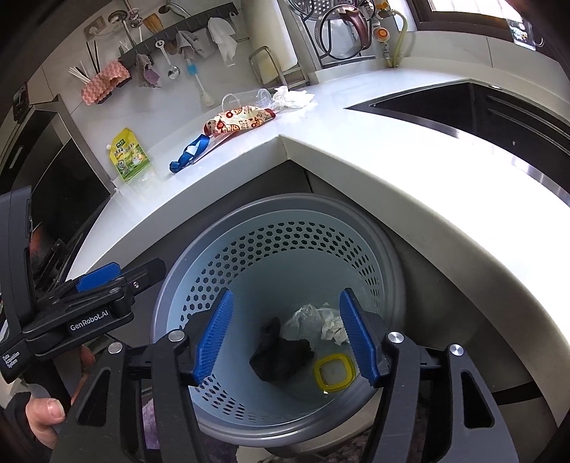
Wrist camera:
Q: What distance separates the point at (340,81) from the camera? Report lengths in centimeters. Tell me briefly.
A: 44.4 cm from the camera.
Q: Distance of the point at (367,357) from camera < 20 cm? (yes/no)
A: yes
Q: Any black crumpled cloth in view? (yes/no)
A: yes
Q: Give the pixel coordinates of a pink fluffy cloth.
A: This photo doesn't show any pink fluffy cloth.
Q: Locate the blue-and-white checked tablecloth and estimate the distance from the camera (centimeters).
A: I can't see the blue-and-white checked tablecloth here.
